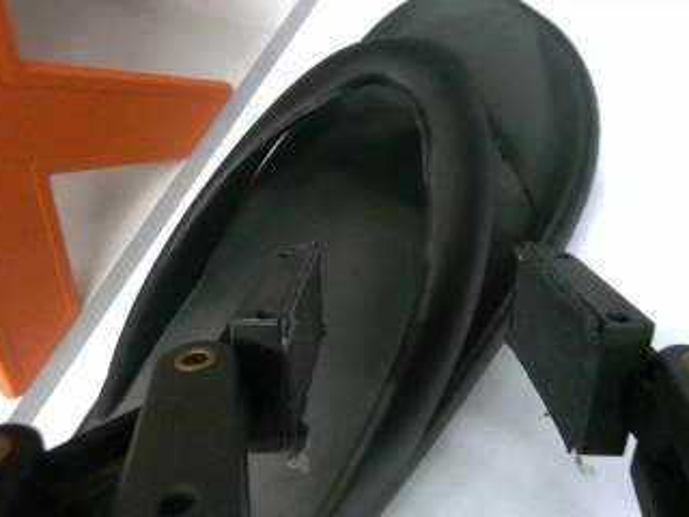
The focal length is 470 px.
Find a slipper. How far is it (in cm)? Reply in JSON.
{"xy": [412, 164], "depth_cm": 17.7}
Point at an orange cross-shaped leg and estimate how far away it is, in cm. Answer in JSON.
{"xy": [22, 121], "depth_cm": 12.2}
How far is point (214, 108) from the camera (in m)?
0.194
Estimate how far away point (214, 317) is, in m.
0.156
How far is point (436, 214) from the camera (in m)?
0.109
